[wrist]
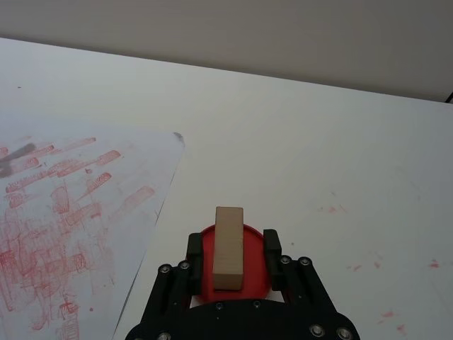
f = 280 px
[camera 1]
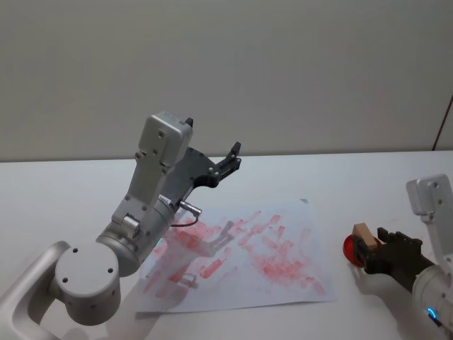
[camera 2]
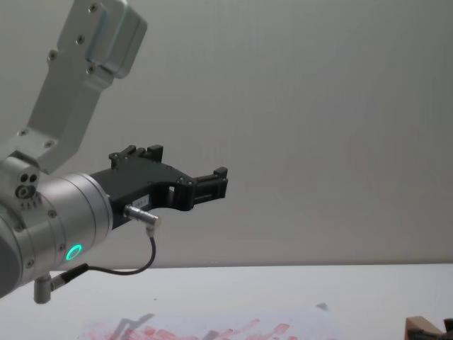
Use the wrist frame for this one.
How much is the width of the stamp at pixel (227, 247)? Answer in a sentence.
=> My estimate is 0.6 in.
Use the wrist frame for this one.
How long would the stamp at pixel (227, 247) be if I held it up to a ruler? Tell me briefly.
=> 1.9 in, roughly.
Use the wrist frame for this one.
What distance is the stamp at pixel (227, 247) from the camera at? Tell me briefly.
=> Estimated at 6.2 in.
